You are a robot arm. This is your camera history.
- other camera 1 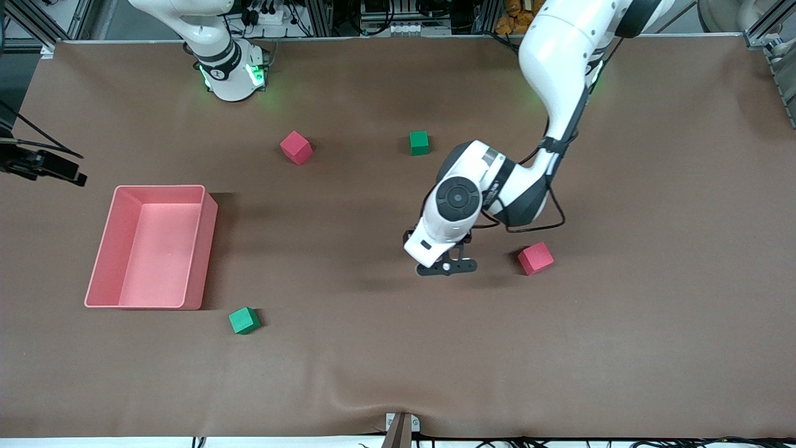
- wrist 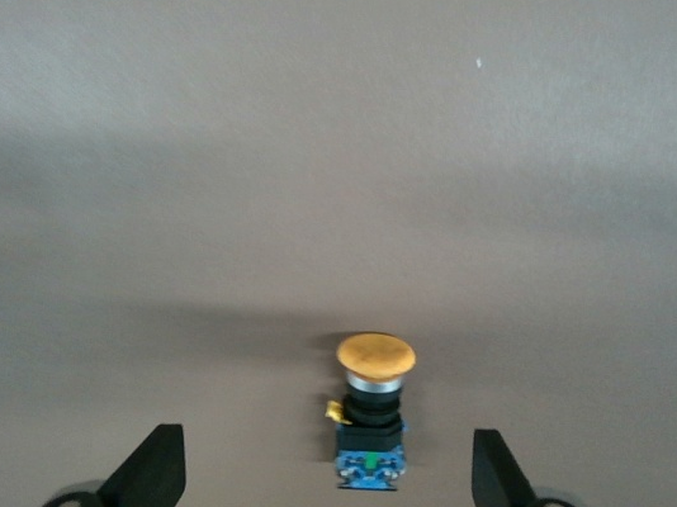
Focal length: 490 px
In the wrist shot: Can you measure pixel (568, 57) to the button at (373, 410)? 19.7cm
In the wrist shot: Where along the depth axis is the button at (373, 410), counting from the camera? 24.5cm
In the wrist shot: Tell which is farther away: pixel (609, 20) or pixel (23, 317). pixel (23, 317)
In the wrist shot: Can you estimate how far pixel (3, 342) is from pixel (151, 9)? 19.0cm
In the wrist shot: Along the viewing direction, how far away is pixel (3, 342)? 26.9cm
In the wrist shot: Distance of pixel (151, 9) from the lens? 23.2cm
